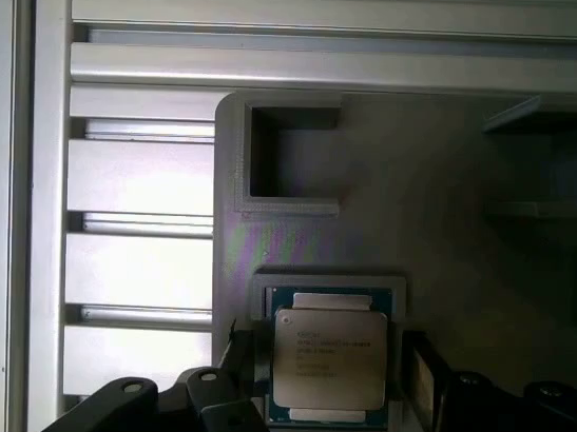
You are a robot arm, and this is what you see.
- Range to the spot at 452,315?
- about 166 mm
- The spot at 434,151 — depth?
- about 164 mm
- Tell me how far into the scene the spot at 39,19 sits, measured from the camera.
- about 174 mm
- In this picture, how far from the camera is the spot at 445,69?
- about 169 mm
- What depth does the camera see the spot at 331,46 at?
- about 173 mm
